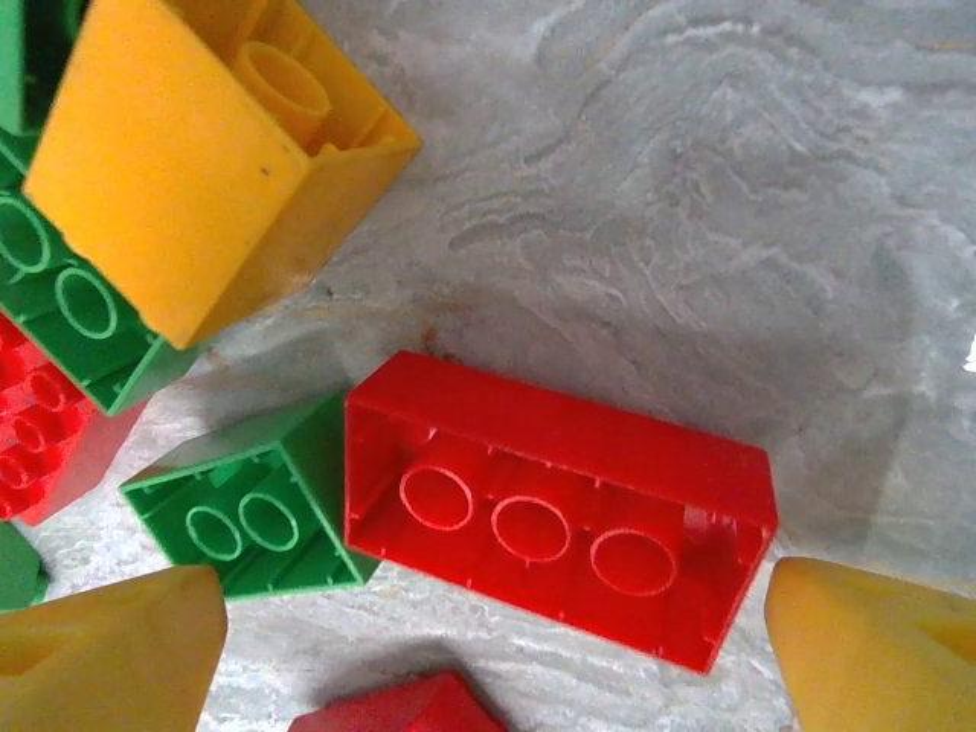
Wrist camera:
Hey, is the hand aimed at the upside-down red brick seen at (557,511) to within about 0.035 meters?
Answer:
yes
